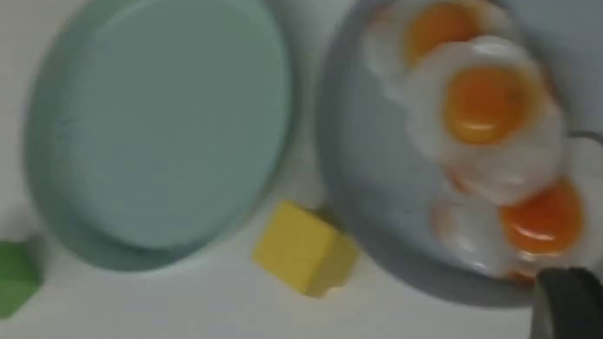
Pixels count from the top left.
From the camera's point of view, is the surface at (x=354, y=14) more than 0.23 m away? Reply YES or NO. YES
From the camera's point of view, is the surface at (x=240, y=191) more than 1 m away? Reply YES or NO. NO
From the camera's point of view, is the surface at (x=107, y=201) more than 0.24 m away? Reply YES or NO. YES
From the camera's point of view, is the surface at (x=485, y=247) more than 0.6 m away? Reply YES or NO. NO
From the camera's point of view, is the surface at (x=205, y=210) more than 0.7 m away? Reply YES or NO. NO
From the camera's point of view, is the surface at (x=133, y=16) more than 1.1 m away? Reply YES or NO. NO
